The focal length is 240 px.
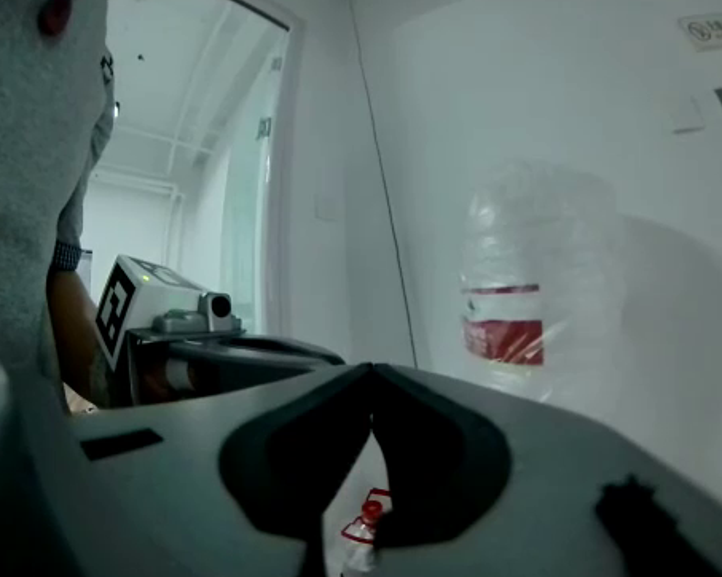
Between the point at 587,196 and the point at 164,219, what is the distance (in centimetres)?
464.4

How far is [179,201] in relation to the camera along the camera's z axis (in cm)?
330.7

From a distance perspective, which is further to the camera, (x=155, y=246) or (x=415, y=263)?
(x=155, y=246)

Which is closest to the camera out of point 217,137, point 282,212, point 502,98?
point 502,98

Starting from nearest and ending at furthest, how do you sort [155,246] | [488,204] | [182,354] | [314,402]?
1. [314,402]
2. [182,354]
3. [488,204]
4. [155,246]

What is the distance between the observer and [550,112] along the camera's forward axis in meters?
0.37

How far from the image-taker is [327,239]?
2.618 feet

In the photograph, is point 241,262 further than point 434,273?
Yes

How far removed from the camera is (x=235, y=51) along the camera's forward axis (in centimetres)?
154.4

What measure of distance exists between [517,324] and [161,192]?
4731 mm

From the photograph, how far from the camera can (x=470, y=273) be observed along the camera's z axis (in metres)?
0.34

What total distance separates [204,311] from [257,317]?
1.794 feet

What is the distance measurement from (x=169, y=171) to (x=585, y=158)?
474.7cm

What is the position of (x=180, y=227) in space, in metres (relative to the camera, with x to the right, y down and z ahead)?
(-2.945, -0.881, 3.339)

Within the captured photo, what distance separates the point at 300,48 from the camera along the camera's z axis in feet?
2.32

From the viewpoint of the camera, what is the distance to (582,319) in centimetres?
21.8

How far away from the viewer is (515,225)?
0.26m

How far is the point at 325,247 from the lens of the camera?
2.599 feet

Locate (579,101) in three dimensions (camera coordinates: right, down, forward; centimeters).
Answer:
(49.8, -39.9, 31.5)

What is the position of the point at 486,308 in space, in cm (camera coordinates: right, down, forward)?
(17.0, 3.2, 30.7)

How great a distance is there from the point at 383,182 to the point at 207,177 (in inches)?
124.94

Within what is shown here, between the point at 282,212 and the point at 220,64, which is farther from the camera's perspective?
the point at 220,64

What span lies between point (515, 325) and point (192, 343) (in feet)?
1.07
